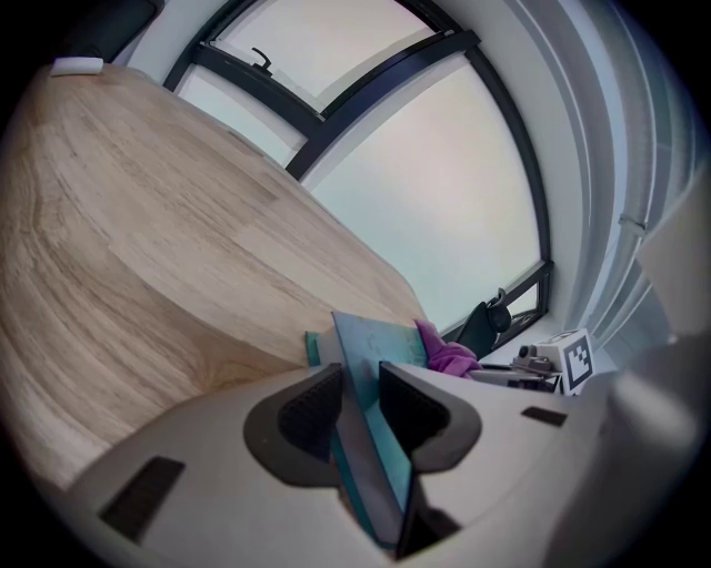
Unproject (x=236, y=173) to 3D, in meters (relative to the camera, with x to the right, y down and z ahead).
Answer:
(-0.170, -0.157, 0.184)

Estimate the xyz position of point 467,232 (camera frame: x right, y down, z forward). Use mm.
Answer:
(644, -298, 847)

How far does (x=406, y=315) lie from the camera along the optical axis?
0.35 metres

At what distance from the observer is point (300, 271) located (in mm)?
172

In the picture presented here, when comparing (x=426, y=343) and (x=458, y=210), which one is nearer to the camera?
(x=426, y=343)

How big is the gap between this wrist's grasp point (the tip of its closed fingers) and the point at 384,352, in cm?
2.1

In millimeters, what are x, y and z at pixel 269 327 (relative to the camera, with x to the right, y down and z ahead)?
(-59, 31, 106)

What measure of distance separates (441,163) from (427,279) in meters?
0.67

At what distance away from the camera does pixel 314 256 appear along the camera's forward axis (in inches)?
8.45

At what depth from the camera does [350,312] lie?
0.20 m

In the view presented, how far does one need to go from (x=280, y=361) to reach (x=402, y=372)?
75mm

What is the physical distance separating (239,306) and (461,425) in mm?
128

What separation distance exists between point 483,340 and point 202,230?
1.13m

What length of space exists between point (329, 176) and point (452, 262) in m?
0.85

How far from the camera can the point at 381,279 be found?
381mm

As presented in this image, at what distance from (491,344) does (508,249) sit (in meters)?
0.66

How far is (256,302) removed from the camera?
110 millimetres

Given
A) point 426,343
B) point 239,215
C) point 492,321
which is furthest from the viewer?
point 492,321

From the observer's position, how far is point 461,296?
3.739ft

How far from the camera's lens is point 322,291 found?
182 millimetres

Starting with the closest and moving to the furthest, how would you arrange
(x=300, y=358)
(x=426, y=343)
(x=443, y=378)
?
(x=443, y=378), (x=300, y=358), (x=426, y=343)

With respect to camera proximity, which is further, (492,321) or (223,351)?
(492,321)

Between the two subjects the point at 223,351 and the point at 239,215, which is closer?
the point at 223,351

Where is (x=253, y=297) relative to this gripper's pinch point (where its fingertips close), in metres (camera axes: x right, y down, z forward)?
(-0.081, -0.043, 0.000)

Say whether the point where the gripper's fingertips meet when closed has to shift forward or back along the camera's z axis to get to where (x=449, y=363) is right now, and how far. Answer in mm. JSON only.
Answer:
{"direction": "forward", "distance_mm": 58}

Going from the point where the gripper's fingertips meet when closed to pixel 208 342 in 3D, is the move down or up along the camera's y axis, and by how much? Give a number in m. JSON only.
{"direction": "up", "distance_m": 0.022}

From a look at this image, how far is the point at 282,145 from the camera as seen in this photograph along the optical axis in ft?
1.79
